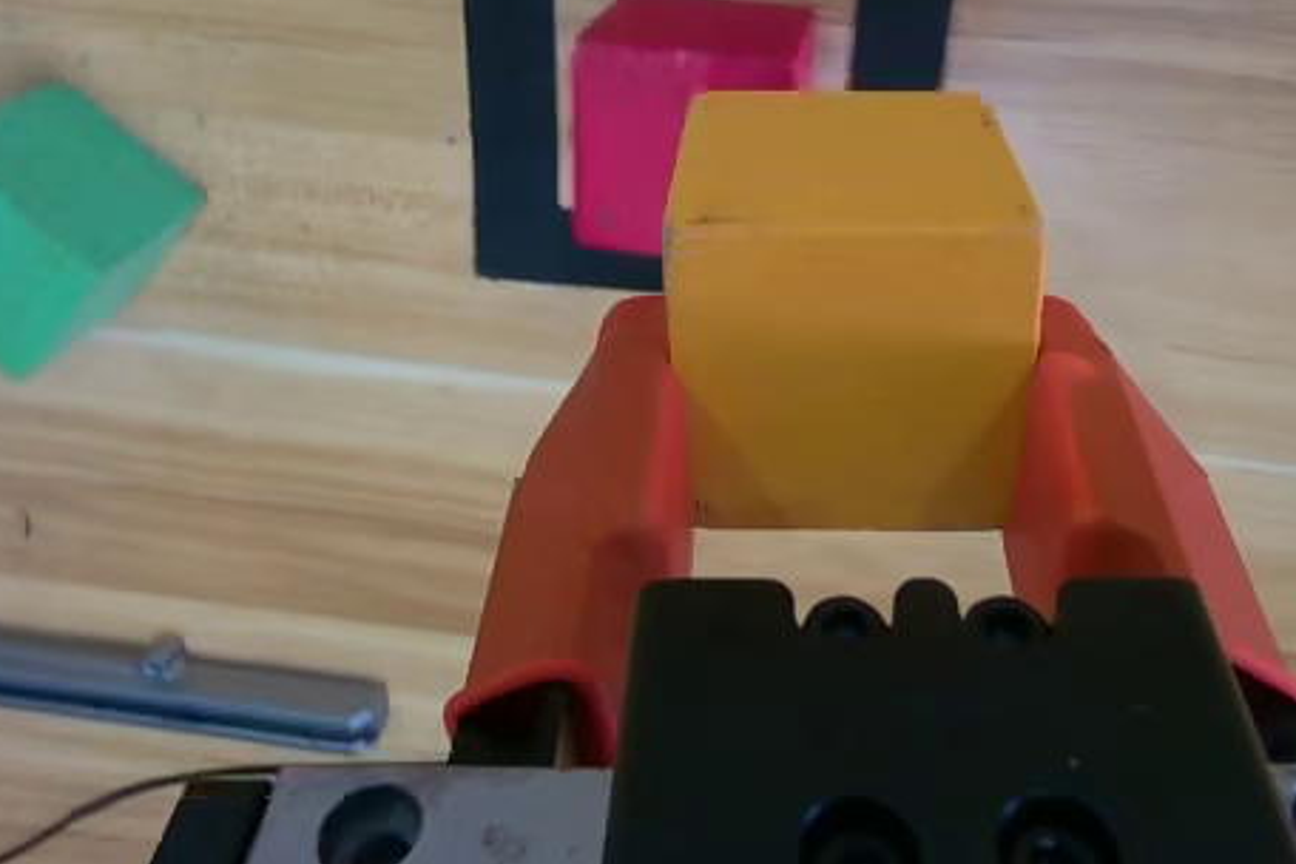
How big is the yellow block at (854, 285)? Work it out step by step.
Real size ≈ 5.5 cm
Edges: (854, 92), (854, 527)
Size in pixels = 527 − 92 = 435 px
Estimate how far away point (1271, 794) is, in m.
0.07
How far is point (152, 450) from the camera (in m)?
0.30
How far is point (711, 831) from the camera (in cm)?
6.5
